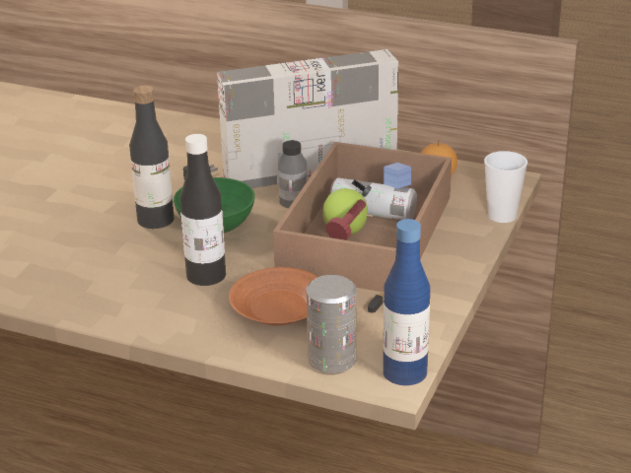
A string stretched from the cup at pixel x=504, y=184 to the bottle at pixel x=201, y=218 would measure 0.49 m.
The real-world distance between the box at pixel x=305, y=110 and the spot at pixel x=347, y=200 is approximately 0.21 m.
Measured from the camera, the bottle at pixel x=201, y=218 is 1.84 m away.
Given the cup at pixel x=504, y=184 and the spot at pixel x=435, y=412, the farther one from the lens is the spot at pixel x=435, y=412.
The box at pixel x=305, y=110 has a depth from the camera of 2.11 m.
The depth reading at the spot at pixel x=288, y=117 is 2.10 m.
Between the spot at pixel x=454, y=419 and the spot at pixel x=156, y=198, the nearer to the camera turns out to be the spot at pixel x=156, y=198.
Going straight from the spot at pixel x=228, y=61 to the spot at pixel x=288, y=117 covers 0.44 m.
